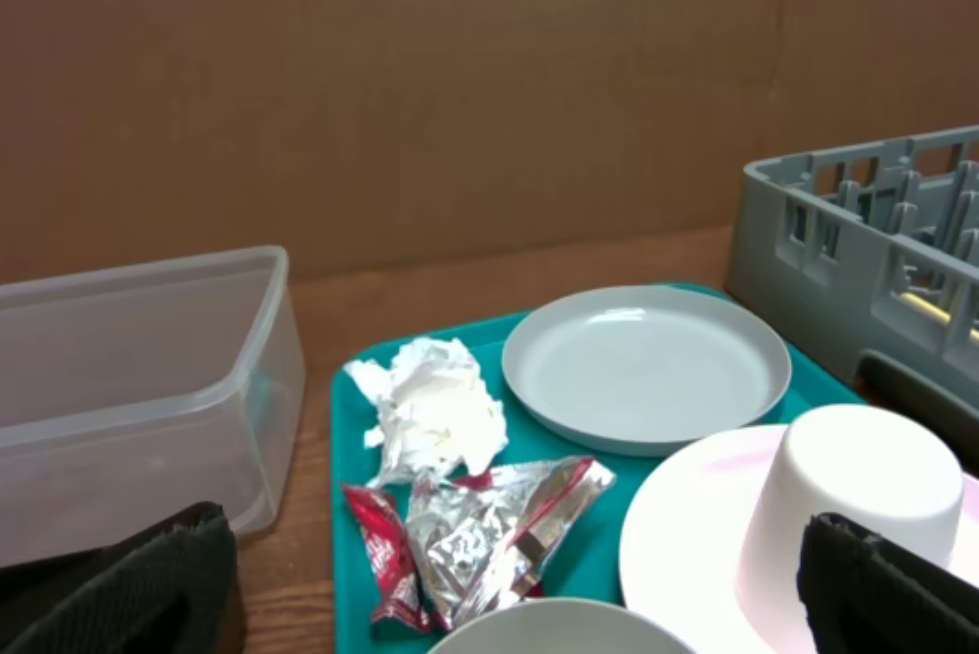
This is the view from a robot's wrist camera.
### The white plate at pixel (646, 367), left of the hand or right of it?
Right

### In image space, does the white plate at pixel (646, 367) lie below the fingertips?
No

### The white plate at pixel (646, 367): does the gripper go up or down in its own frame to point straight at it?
Down

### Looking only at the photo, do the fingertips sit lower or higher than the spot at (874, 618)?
Higher

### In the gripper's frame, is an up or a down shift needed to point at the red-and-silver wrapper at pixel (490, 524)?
Down

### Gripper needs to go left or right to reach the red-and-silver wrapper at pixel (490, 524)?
Left

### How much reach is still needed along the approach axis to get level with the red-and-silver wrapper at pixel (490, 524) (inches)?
About 5.3 inches

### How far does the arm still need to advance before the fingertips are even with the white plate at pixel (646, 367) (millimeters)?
About 293 millimeters

